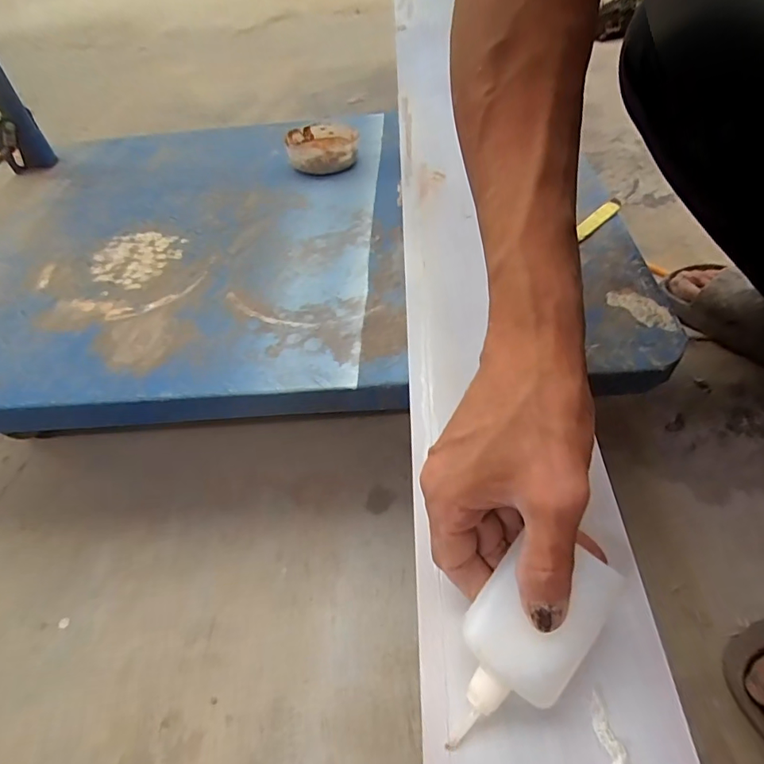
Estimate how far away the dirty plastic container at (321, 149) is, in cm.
66.8
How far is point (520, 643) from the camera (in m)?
0.223
